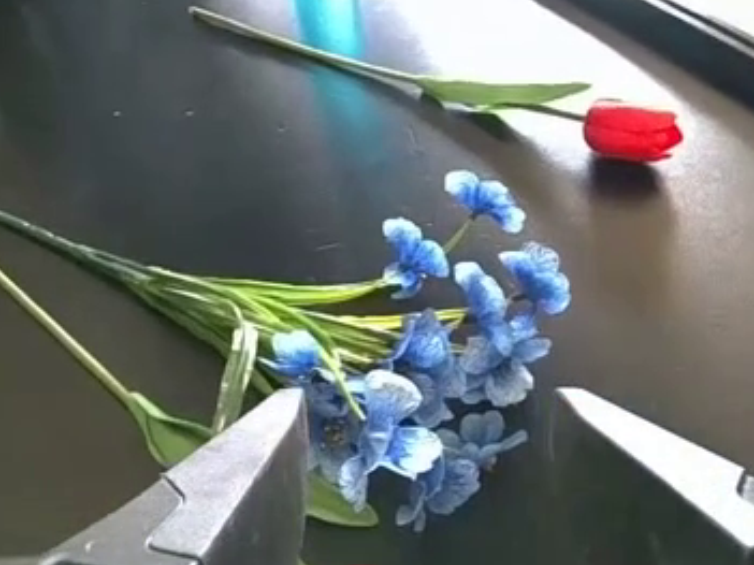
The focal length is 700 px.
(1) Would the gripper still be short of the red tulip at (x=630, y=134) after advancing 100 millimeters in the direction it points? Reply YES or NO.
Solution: YES
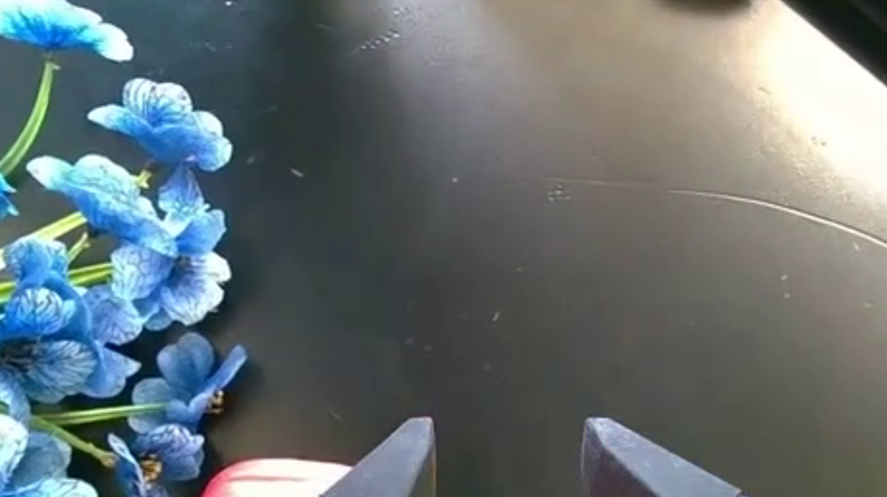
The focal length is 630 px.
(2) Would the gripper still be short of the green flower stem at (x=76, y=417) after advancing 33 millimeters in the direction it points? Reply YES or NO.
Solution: YES
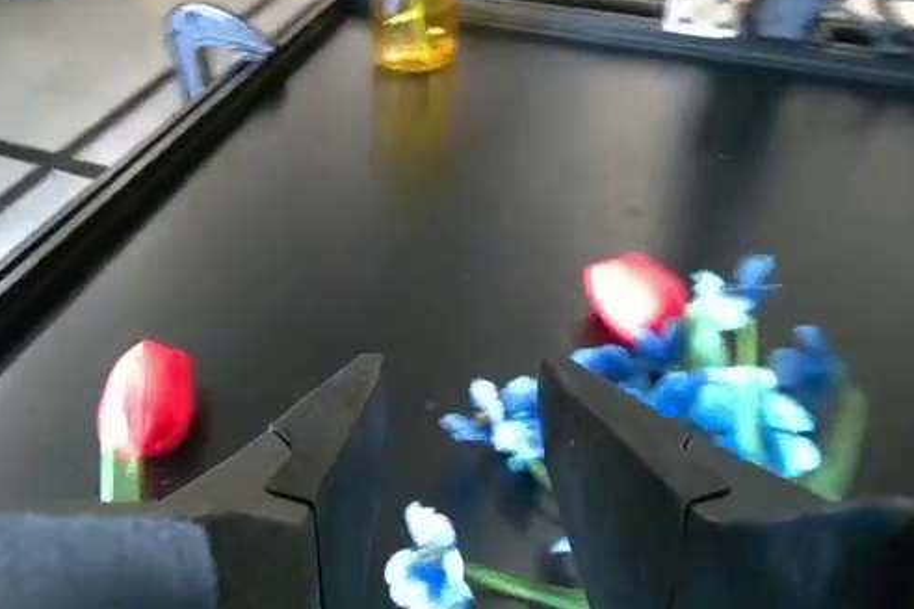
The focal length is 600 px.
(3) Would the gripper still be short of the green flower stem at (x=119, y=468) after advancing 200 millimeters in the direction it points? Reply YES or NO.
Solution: NO
